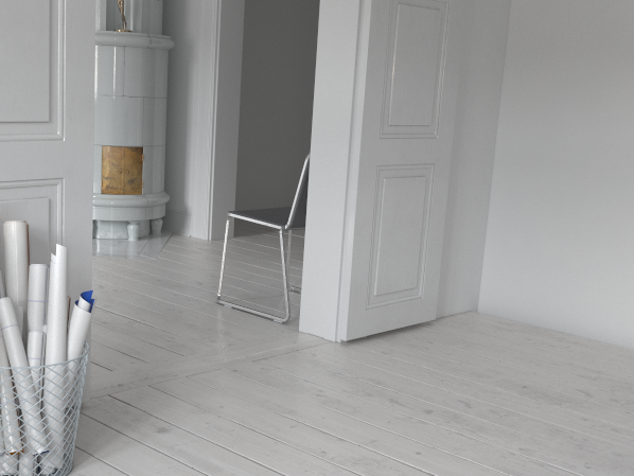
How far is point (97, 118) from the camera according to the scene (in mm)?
6008

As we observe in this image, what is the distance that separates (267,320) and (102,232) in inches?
87.5

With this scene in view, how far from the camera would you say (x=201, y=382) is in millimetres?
3427

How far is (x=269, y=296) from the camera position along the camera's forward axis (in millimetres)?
4894

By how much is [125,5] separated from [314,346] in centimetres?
310

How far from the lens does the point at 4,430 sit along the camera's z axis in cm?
243

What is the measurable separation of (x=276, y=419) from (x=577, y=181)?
2.14 metres

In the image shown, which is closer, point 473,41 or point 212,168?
point 473,41

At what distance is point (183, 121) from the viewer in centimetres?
652

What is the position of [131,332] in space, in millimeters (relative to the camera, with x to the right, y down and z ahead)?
(-802, 408, 4026)

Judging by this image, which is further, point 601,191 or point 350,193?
point 601,191

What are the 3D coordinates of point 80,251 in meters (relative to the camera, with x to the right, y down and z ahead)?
(-0.75, 0.04, 2.95)

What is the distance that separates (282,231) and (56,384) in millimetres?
1939

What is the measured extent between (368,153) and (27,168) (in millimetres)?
1621

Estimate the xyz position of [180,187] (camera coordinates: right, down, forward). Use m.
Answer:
(-0.96, -0.36, 6.59)

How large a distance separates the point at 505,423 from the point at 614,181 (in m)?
1.64

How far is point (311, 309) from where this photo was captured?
4.17m

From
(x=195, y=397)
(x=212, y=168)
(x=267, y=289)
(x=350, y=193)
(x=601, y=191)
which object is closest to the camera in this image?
(x=195, y=397)

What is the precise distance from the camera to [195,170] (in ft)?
21.2

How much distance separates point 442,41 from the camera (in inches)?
166

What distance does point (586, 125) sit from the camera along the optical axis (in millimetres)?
4464

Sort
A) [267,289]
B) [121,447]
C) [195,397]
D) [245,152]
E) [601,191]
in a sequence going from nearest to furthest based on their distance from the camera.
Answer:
[121,447] < [195,397] < [601,191] < [267,289] < [245,152]

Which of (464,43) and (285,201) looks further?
(285,201)
